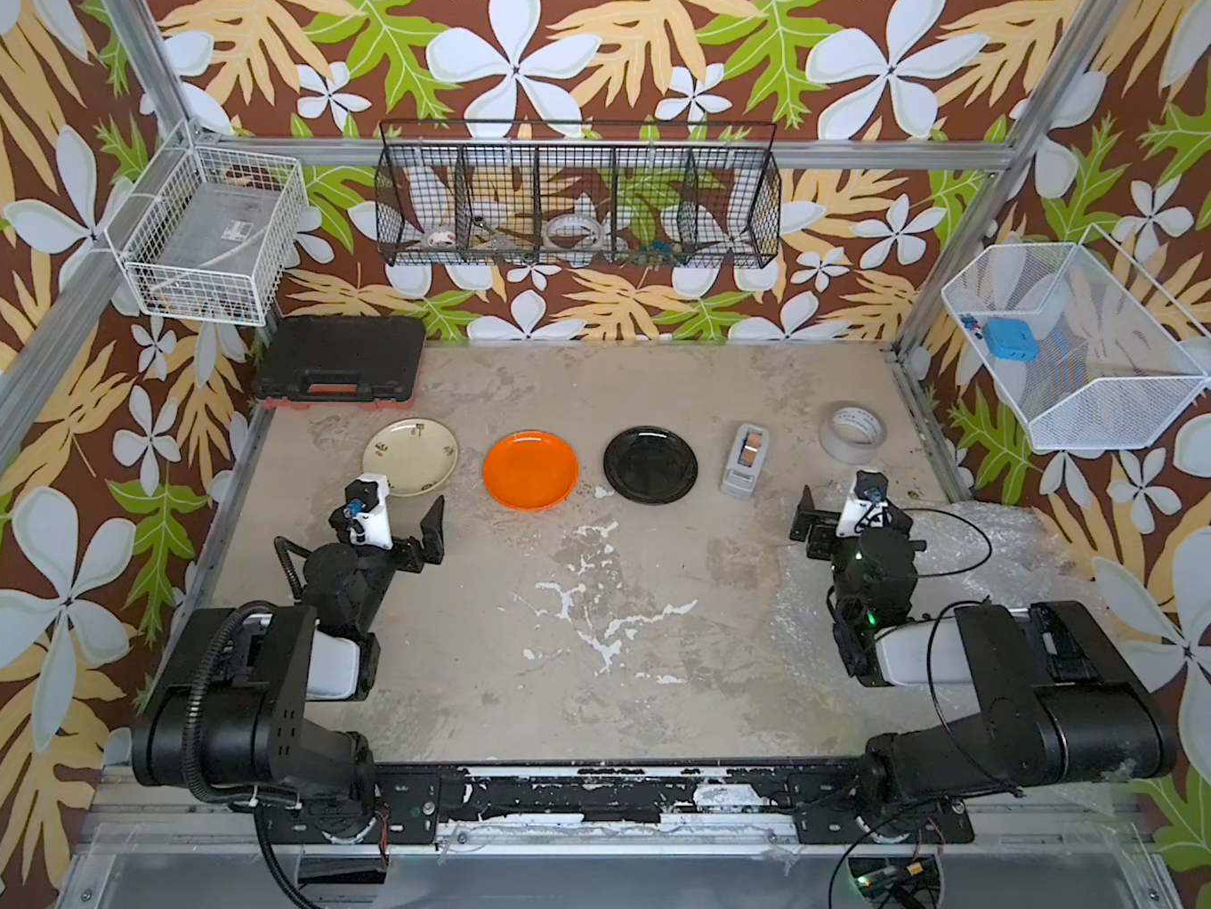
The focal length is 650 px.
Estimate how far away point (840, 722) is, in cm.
82.1
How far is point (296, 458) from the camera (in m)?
1.073
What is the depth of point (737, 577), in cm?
94.3
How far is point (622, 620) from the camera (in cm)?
90.3
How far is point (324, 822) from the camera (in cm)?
68.7
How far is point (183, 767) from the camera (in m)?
0.421
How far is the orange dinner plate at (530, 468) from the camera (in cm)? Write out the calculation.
Physical span ≈ 16.4 cm
Endpoints: (479, 468), (580, 468)
Span in the image = 580 - 479 = 101 px
Depth = focal length · physical span / span in the image = 650 · 16.4 / 101 = 105.5 cm
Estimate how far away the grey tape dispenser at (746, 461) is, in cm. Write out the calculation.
Physical span ≈ 12.8 cm
Endpoints: (733, 499), (758, 423)
Span in the image = √((758 - 733)² + (499 - 423)²) = 80 px
Depth = focal length · physical span / span in the image = 650 · 12.8 / 80 = 104.0 cm
